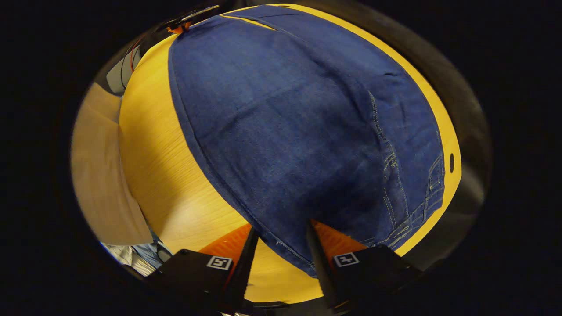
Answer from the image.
Q: What's the range from the camera to the point at (x=382, y=202) in cm? Tell me briefly.
A: From the lens, the point at (x=382, y=202) is about 13.7 cm away.
Q: What's the distance to the point at (x=221, y=62) from the camera position in cm? Tell me briefly.
A: The z-distance from the camera to the point at (x=221, y=62) is 14.1 cm.
Q: Guess how far the point at (x=319, y=220) is from the lens. [cm] Tell me briefly.
A: Seen from the camera, the point at (x=319, y=220) lies at a depth of 13.5 cm.
Q: Say the depth of the point at (x=364, y=127). [cm] Tell me briefly.
A: The point at (x=364, y=127) appears at a camera distance of 14.3 cm.
Q: Tell me how far into the scene the point at (x=183, y=74) sits, measured from the camera. [cm] Tell me briefly.
A: From where the picture was taken, the point at (x=183, y=74) is about 13.8 cm away.
Q: Could you estimate how far the point at (x=369, y=74) is from the camera in cm? Tell me briefly.
A: The point at (x=369, y=74) sits 14.3 cm from the camera.
Q: Depth of the point at (x=324, y=120) from the viewer in cm? Tell me briefly.
A: The point at (x=324, y=120) appears at a camera distance of 14.1 cm.
Q: Any idea how far the point at (x=183, y=74) is from the point at (x=319, y=220) in cm? Tell me briefly.
A: The distance of the point at (x=183, y=74) from the point at (x=319, y=220) is about 29.9 cm.
